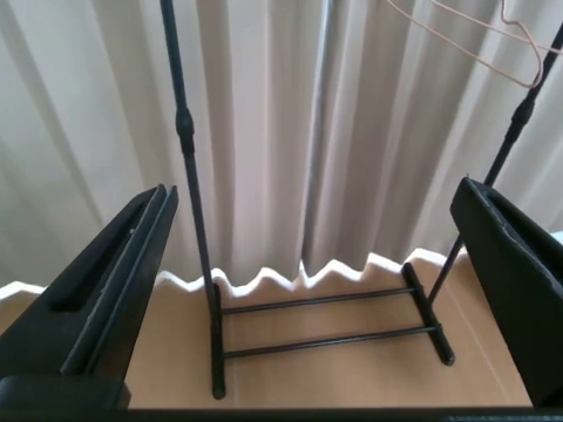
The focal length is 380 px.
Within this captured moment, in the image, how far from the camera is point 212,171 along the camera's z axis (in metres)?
1.087

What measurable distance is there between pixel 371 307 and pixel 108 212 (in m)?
0.949

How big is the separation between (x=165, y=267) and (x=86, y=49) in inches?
32.08

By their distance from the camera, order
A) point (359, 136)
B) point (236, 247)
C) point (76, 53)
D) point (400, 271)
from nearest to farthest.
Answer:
point (76, 53)
point (359, 136)
point (236, 247)
point (400, 271)

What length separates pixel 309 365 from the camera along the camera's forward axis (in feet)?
4.091

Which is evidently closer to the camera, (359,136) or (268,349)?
(359,136)

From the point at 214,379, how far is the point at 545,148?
126.8 cm

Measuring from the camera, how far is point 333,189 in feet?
3.885

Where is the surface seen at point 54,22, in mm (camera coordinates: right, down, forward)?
(-456, -379, 771)

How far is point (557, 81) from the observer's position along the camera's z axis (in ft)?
3.448

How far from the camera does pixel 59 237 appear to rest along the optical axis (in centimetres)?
122.5

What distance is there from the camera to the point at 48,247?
125.3cm

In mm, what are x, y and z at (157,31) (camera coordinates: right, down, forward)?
(-259, -379, 806)

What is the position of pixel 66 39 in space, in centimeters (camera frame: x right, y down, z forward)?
(-44.6, -35.7, 79.5)

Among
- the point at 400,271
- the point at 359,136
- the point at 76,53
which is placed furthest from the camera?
the point at 400,271

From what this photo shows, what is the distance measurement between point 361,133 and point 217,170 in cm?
41.9

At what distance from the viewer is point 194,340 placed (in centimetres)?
130.1

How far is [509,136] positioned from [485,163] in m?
0.377

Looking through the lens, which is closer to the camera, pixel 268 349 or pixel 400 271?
pixel 268 349

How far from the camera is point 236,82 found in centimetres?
88.3

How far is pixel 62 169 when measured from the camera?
1031 millimetres

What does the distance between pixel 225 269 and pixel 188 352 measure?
303 mm

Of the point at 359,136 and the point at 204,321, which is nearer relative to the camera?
the point at 359,136
